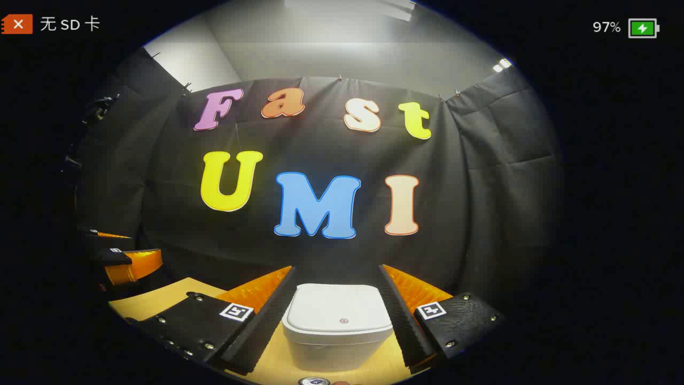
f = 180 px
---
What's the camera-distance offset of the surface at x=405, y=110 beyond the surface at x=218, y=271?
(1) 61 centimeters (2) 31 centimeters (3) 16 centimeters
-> (3) 16 centimeters
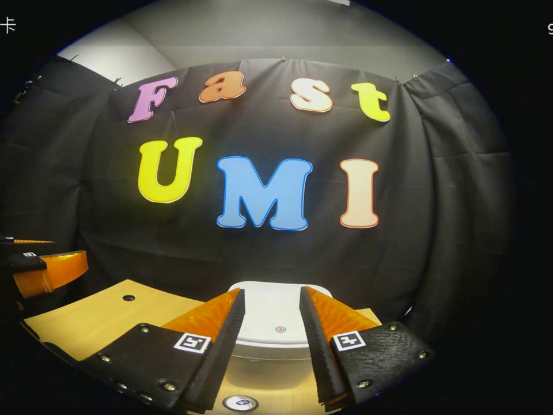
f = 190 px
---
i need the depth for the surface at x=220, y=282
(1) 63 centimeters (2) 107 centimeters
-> (1) 63 centimeters
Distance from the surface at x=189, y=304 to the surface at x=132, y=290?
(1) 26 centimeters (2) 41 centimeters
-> (1) 26 centimeters
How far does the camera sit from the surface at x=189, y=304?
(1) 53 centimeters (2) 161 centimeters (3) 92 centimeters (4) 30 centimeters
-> (1) 53 centimeters
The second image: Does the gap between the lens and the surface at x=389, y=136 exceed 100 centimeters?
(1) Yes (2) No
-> (2) No
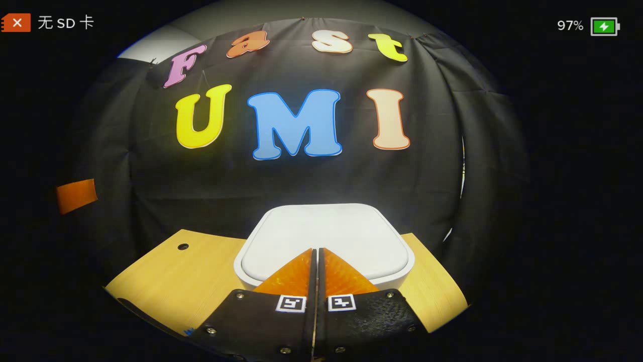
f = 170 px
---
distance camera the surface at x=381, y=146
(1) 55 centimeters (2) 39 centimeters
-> (1) 55 centimeters
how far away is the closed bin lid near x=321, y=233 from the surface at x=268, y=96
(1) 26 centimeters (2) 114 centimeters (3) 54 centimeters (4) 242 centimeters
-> (3) 54 centimeters
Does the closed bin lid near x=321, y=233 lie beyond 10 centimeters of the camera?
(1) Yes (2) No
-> (1) Yes
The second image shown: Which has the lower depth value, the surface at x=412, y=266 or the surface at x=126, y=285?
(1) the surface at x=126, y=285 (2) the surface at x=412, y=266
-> (1) the surface at x=126, y=285
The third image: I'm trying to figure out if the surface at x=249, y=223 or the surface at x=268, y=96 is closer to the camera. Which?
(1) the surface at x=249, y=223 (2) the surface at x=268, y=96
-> (2) the surface at x=268, y=96
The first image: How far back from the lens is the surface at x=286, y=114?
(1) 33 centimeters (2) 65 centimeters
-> (2) 65 centimeters
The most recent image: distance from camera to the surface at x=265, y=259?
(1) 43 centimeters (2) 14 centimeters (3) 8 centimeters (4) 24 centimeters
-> (2) 14 centimeters
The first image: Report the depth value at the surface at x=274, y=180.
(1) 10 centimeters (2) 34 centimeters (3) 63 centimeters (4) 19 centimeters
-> (3) 63 centimeters
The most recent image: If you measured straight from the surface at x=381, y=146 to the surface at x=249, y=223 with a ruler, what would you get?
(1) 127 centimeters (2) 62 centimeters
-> (2) 62 centimeters
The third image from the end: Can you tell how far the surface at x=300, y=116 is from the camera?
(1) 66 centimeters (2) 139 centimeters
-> (1) 66 centimeters
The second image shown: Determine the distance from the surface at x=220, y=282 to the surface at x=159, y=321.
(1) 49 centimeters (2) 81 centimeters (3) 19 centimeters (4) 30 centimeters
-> (4) 30 centimeters
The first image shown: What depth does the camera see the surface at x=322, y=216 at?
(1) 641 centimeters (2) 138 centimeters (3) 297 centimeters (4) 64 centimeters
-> (4) 64 centimeters
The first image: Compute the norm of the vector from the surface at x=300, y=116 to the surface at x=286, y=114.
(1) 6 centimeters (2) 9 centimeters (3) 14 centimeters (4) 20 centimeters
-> (1) 6 centimeters
